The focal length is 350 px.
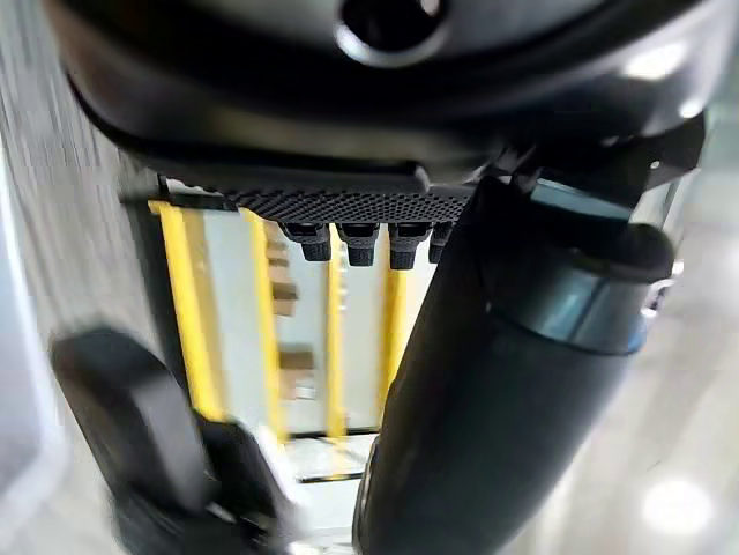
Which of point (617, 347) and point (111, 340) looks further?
point (111, 340)

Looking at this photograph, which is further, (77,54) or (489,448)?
(489,448)

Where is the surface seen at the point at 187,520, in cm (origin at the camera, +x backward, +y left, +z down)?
(-21.0, 12.0, 13.7)

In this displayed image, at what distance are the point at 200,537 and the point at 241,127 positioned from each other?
0.252 metres

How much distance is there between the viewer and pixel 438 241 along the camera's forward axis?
15.0 cm

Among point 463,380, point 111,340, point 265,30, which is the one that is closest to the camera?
point 265,30

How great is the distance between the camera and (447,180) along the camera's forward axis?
0.178 ft

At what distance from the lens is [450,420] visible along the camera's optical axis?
6.3 cm

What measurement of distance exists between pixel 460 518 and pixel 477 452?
1.9 centimetres

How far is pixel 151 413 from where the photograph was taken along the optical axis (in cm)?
19.6

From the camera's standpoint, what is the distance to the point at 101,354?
0.199m

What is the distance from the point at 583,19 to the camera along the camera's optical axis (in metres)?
0.036

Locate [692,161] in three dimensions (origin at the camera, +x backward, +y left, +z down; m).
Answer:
(-0.047, -0.042, -0.018)

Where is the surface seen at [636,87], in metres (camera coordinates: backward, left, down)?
(-0.039, -0.028, -0.023)

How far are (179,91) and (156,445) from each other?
0.707ft

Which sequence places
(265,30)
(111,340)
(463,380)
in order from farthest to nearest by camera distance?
(111,340)
(463,380)
(265,30)

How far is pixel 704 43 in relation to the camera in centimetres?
3.5

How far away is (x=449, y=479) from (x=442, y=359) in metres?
0.025

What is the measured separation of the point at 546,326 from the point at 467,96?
3.3 cm

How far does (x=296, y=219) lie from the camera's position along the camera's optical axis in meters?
0.101

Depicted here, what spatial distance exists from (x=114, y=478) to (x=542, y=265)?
27.3 cm

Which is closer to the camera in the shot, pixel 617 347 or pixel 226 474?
pixel 617 347

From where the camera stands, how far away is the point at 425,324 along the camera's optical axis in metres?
0.067
